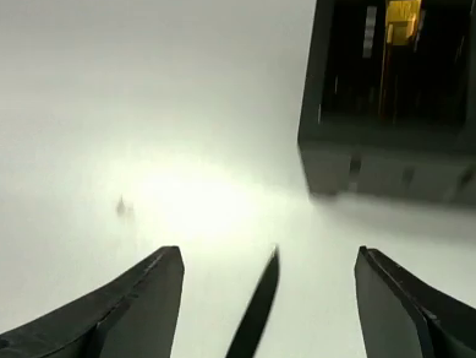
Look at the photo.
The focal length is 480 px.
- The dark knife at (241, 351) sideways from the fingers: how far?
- 19 millimeters to the left.
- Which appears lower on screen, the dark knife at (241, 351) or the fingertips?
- The dark knife at (241, 351).
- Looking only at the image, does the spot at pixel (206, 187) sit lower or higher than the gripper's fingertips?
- Higher.
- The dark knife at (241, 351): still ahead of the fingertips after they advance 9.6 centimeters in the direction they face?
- No.
